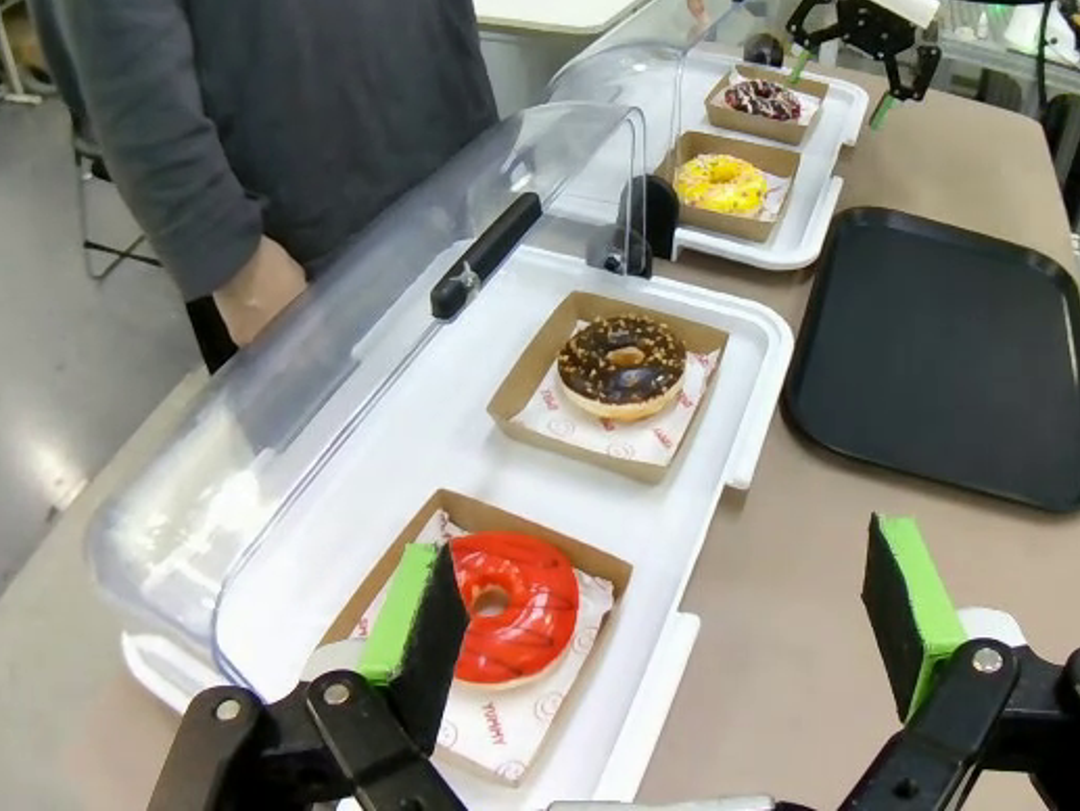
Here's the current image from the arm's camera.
A graduated filter darkens the photo progressively toward its bottom edge. Which of the yellow donut seen at (730, 184) or the red donut seen at (510, 644) gets darkened more?
the red donut

Splitting the picture with one vertical line so the yellow donut seen at (730, 184) and the red donut seen at (510, 644) land on different sides, which side gets the red donut seen at (510, 644): right or left?
left

Suppose you list the objects from nearest to farthest relative to the camera. Is the red donut seen at (510, 644) listed earlier than the yellow donut seen at (730, 184)?
yes

If you average the pixel positions of the yellow donut seen at (730, 184) and the red donut seen at (510, 644), is the result to the left or right of the red donut seen at (510, 644)?
right

After the wrist spins the camera 360 degrees about its viewing axis, where does the black tray seen at (943, 366) appear, right or left?
right

